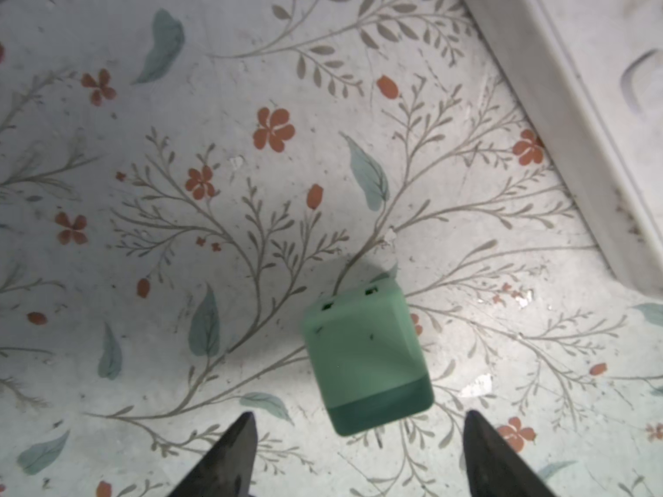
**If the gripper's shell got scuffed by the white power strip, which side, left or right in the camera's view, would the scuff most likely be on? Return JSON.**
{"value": "right"}

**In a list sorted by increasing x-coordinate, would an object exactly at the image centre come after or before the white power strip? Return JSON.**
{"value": "before"}

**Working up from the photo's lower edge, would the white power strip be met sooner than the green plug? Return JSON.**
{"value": "no"}

